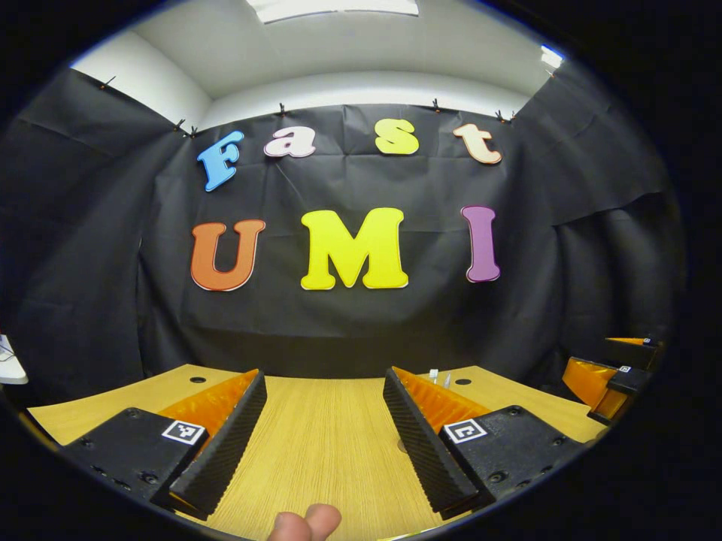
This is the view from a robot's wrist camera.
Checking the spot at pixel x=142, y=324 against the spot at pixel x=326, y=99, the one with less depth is the spot at pixel x=142, y=324.
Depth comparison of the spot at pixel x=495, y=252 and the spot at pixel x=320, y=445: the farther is the spot at pixel x=495, y=252.
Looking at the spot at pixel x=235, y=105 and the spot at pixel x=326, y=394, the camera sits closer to the spot at pixel x=326, y=394.
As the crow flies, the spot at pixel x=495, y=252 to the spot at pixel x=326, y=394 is 0.618 m.
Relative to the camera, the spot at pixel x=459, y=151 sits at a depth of 0.674 m.
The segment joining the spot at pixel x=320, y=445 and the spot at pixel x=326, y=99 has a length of 1.147 m.
